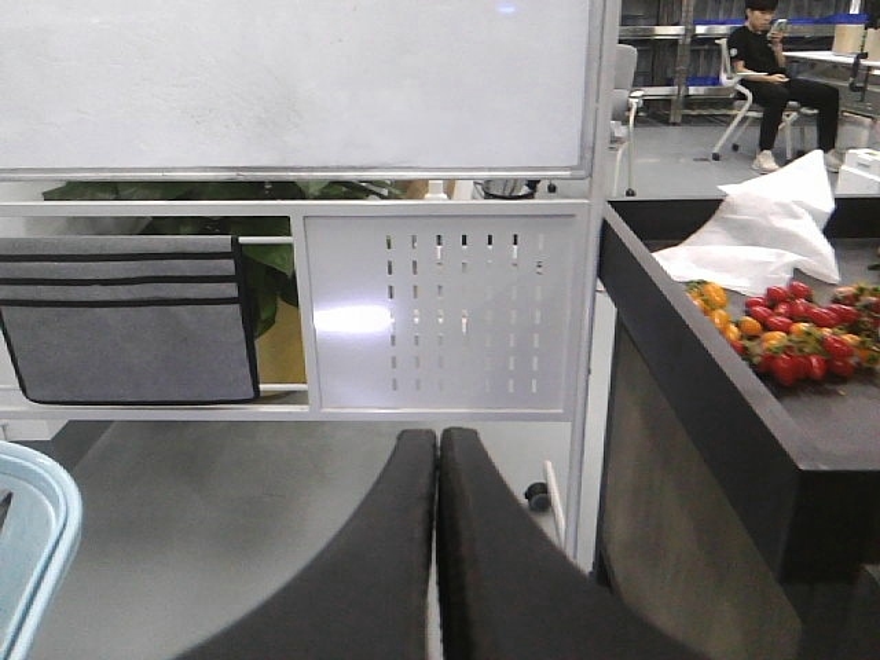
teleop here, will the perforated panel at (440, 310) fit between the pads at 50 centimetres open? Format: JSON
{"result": true}

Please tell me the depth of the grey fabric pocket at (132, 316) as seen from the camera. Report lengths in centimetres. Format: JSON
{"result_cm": 112}

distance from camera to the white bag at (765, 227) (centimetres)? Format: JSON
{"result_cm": 106}

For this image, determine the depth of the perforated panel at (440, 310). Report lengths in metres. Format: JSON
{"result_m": 1.12}

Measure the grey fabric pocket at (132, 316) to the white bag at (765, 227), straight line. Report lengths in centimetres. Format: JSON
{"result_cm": 102}

